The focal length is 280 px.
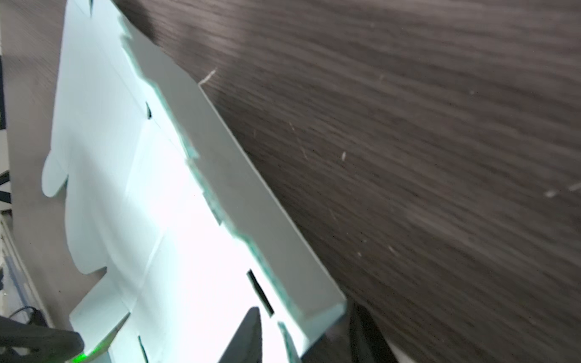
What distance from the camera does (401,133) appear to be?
0.273 feet

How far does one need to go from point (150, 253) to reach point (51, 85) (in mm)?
210

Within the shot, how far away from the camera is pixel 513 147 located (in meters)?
0.07

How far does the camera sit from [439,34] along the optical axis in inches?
2.85

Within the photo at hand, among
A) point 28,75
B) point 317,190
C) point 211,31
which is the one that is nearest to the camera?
point 317,190

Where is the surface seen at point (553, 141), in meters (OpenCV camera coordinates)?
(0.062, -0.009, 0.062)

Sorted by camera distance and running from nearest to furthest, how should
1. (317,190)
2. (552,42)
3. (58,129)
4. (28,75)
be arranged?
(552,42), (317,190), (58,129), (28,75)

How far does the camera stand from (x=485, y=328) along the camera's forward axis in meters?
0.08

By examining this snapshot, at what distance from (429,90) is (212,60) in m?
0.10

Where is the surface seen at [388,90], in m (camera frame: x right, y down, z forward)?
(0.030, -0.026, 0.083)

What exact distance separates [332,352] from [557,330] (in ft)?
0.24

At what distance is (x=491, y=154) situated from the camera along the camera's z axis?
7.0 cm

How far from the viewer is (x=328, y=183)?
10.3cm

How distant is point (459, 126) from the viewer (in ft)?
0.24

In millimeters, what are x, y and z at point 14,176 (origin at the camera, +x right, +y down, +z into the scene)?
(-403, -9, 444)

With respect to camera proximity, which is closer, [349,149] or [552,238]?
[552,238]

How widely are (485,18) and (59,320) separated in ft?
1.65

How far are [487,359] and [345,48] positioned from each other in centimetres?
9.6

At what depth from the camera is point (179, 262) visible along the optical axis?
0.16 metres

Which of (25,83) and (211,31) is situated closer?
(211,31)

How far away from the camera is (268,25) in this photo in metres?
0.11

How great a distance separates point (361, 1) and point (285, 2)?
0.102 ft

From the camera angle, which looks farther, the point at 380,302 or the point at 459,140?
the point at 380,302
